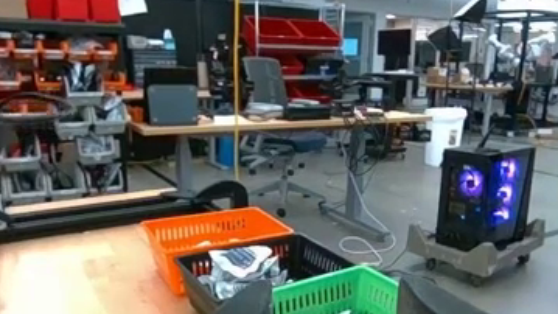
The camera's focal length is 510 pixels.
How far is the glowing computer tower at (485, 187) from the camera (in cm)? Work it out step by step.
Actual size ≈ 42.7 cm
Endpoints: (481, 243), (489, 148)
Size in the image = √((489 − 481)² + (243 − 148)²) = 95 px
Depth = focal length × actual size ÷ size in the image = 510 × 42.7 ÷ 95 = 229.2 cm
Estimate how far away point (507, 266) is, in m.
2.498
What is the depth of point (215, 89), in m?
3.017
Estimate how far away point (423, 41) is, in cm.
480.8
